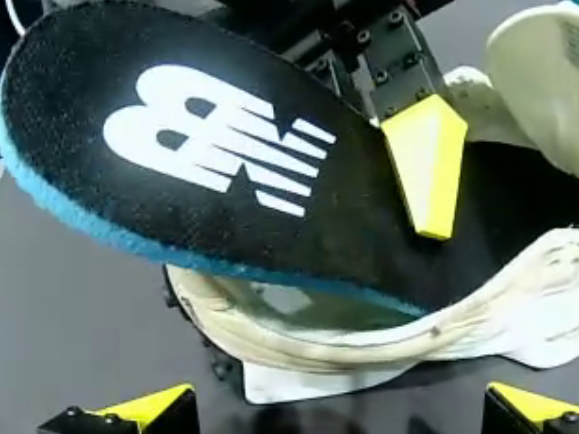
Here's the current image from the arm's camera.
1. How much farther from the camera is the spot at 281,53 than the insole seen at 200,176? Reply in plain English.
97 millimeters farther.
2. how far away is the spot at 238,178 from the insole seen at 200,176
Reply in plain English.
approx 8 millimeters
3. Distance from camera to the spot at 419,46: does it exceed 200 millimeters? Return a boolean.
False
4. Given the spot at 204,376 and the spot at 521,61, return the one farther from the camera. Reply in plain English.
The farther one is the spot at 204,376.
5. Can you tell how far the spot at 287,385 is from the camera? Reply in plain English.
Somewhere near 179 millimeters.
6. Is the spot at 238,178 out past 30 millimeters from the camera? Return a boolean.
True
